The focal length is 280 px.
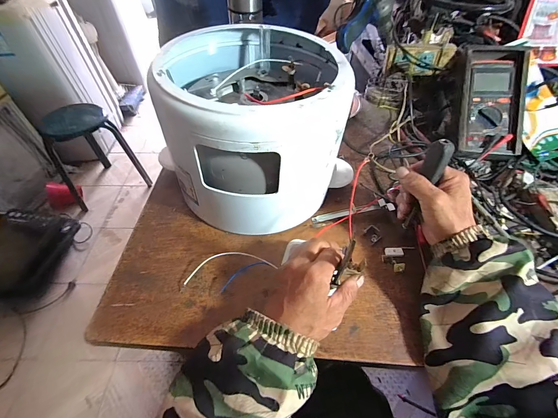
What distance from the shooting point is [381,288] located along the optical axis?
15.13 inches

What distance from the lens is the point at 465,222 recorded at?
1.098 ft

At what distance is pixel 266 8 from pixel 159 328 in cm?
67.4

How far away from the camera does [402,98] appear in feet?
2.155

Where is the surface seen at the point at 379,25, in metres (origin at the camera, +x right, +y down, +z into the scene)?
(0.210, -0.384, 0.583)

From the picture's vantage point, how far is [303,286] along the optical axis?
0.297m

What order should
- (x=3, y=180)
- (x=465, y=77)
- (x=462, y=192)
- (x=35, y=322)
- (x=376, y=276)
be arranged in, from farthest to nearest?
(x=3, y=180)
(x=35, y=322)
(x=465, y=77)
(x=376, y=276)
(x=462, y=192)

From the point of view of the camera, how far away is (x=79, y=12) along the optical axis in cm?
170.1

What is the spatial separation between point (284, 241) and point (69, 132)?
1.134m

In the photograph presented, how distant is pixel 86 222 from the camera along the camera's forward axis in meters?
1.333

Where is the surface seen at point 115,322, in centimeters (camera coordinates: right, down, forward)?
(-19.8, 13.8, 33.7)

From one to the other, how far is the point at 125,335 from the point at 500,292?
0.425 metres

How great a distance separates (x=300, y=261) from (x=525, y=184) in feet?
1.497

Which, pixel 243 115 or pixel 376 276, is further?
pixel 376 276

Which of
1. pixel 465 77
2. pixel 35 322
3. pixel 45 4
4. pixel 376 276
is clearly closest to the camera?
pixel 376 276

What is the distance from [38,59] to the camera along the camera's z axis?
1.265m

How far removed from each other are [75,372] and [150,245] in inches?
35.57

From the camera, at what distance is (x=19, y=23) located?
1.143m

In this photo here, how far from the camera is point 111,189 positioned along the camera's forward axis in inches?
58.50

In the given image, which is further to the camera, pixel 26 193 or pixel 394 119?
pixel 26 193

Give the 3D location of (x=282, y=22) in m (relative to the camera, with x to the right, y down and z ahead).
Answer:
(0.008, -0.430, 0.642)

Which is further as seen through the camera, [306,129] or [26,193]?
[26,193]

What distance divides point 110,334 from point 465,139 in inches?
25.85
